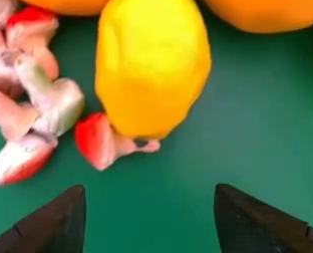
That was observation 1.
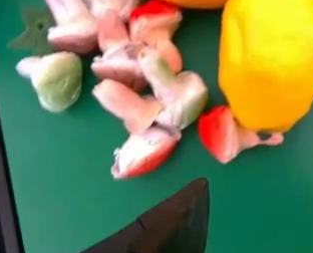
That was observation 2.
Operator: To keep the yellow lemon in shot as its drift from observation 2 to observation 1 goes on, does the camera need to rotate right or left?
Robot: left
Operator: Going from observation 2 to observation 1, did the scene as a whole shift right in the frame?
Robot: no
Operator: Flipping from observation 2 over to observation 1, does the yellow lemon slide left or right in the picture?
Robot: left
